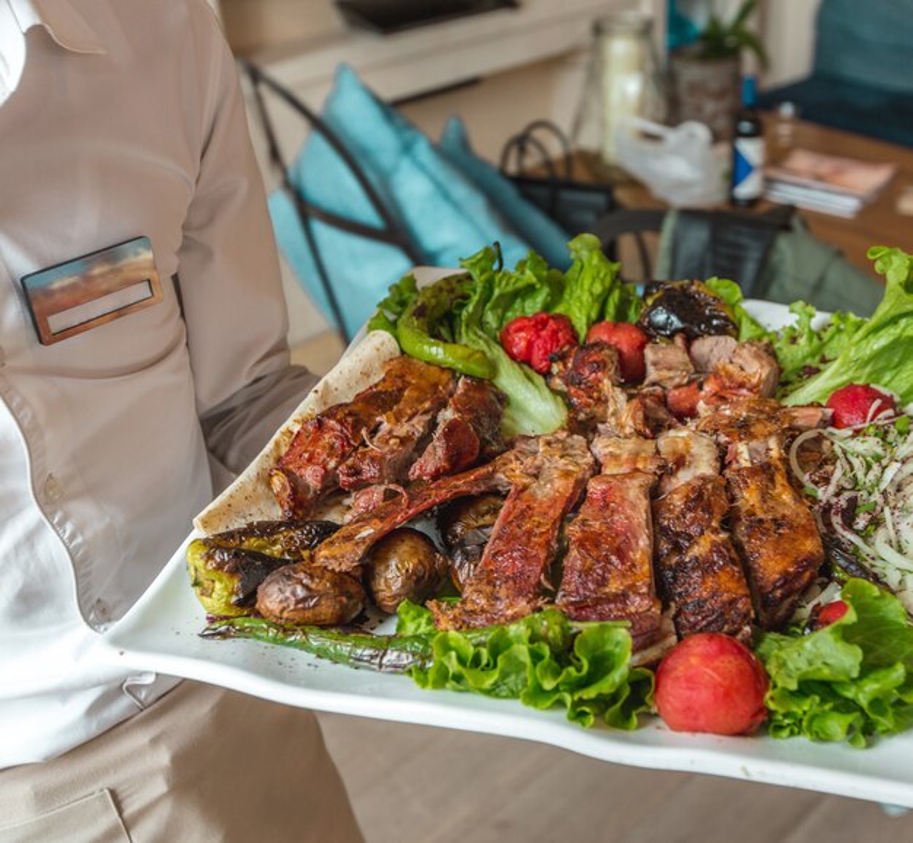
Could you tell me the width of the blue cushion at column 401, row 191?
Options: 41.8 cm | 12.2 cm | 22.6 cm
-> 41.8 cm
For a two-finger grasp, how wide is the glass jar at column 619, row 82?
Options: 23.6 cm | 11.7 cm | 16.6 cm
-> 16.6 cm
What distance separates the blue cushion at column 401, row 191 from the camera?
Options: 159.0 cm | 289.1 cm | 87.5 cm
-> 289.1 cm
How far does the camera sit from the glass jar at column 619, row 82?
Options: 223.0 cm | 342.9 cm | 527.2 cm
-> 342.9 cm
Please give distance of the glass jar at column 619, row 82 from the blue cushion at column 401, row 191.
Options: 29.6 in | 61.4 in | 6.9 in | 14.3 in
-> 29.6 in
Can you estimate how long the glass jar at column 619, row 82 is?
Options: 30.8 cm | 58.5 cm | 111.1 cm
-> 30.8 cm
